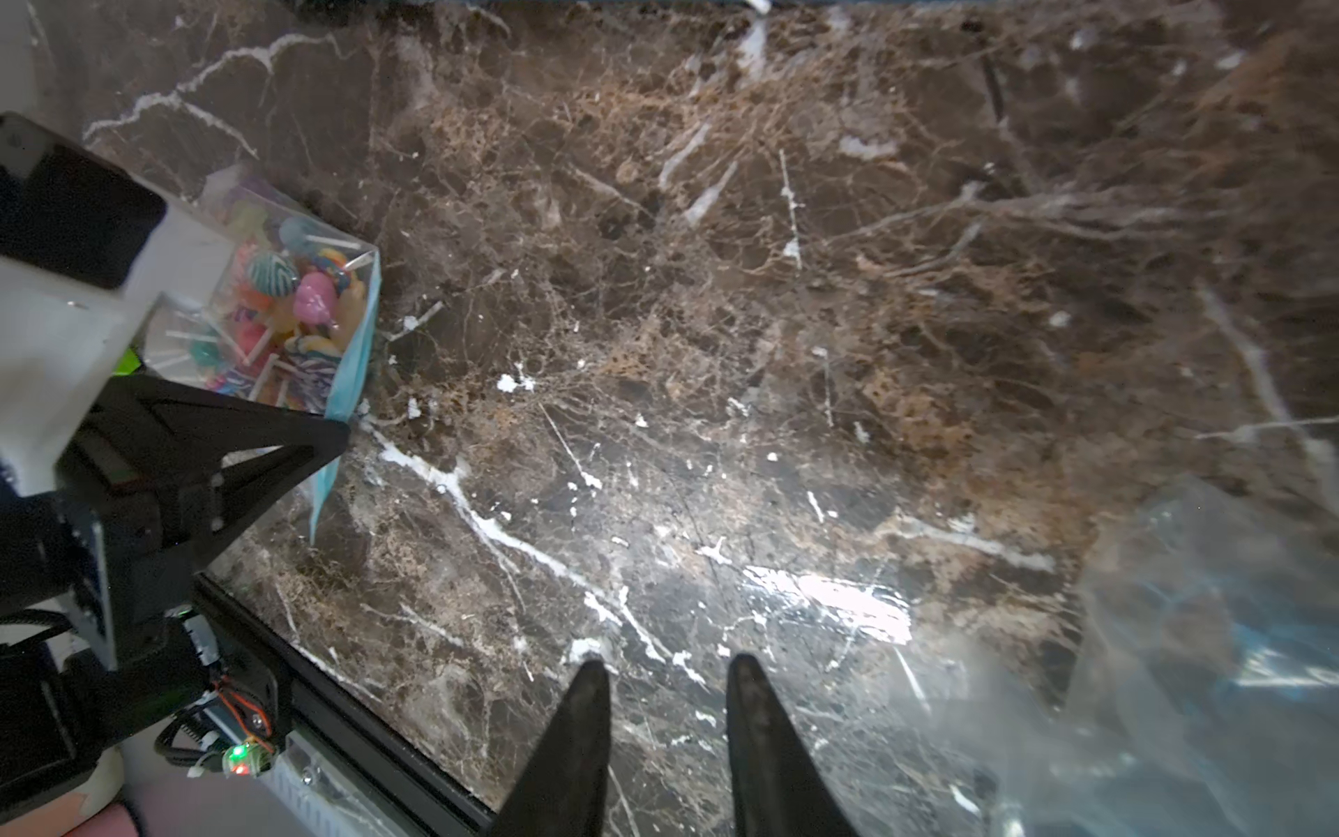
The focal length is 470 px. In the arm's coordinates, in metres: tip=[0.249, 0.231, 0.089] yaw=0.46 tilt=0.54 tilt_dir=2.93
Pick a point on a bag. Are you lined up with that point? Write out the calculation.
Bag: at (289, 319)
Spot straight below the gripper: (765, 540)
Offset right in the image ≈ -0.238 m
Offset up in the image ≈ 0.076 m
Image right, in the arm's axes = (cos(yaw), sin(yaw)) = (cos(0.46), sin(0.46)) = (0.896, 0.444)
Image up, in the arm's axes = (-sin(yaw), cos(yaw)) = (-0.444, 0.896)
Move = offset right × image right + offset up × image up = -0.238 × (0.896, 0.444) + 0.076 × (-0.444, 0.896) = (-0.247, -0.038) m
Target = tip + move = (0.249, 0.231) + (-0.247, -0.038) = (0.002, 0.193) m
Length of the move = √((-0.247)² + (-0.038)²) = 0.250 m
Lined up (within 0.02 m)? 0.250 ≥ 0.02, so no
